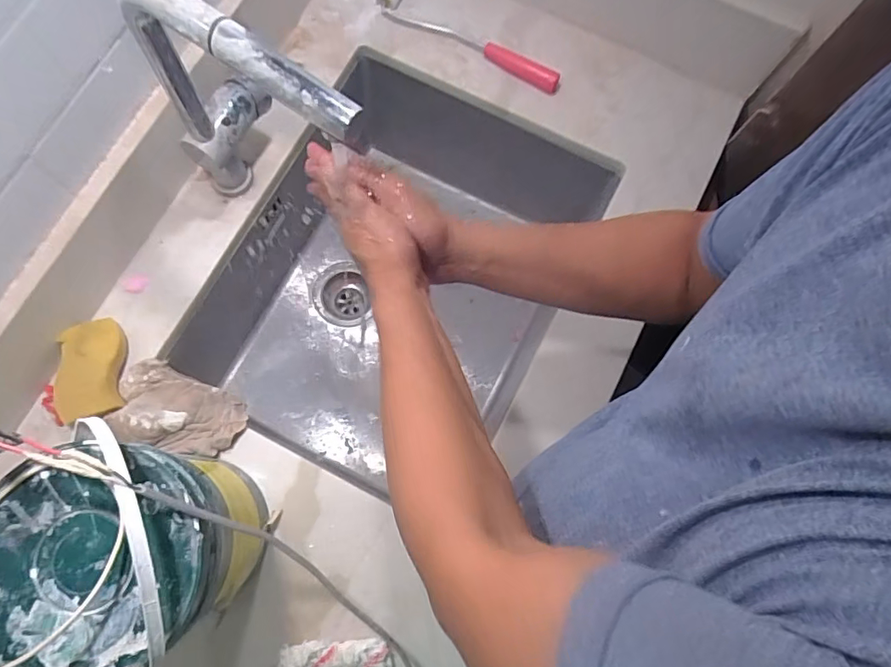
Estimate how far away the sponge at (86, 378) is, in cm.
58.1
